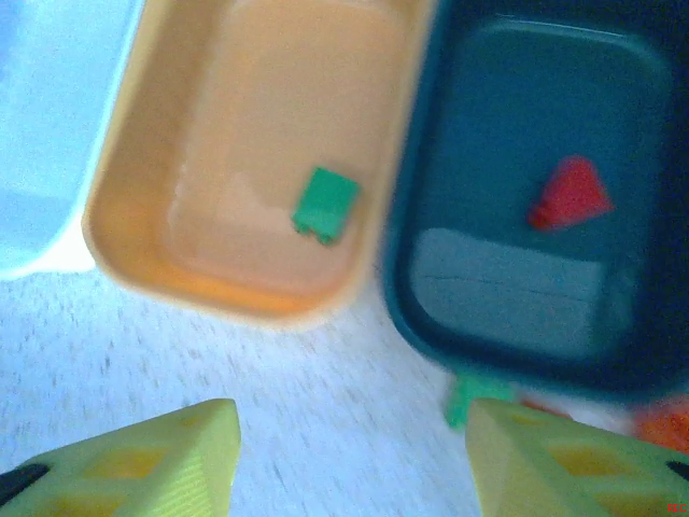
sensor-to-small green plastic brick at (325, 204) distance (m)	0.262
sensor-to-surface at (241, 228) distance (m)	0.282
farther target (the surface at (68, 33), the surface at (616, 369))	surface at (68, 33)
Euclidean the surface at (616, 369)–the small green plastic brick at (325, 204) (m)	0.193
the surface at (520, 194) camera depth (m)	0.266
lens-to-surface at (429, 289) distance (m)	0.265
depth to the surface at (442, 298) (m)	0.264
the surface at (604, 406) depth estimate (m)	0.190
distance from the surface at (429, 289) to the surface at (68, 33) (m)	0.324
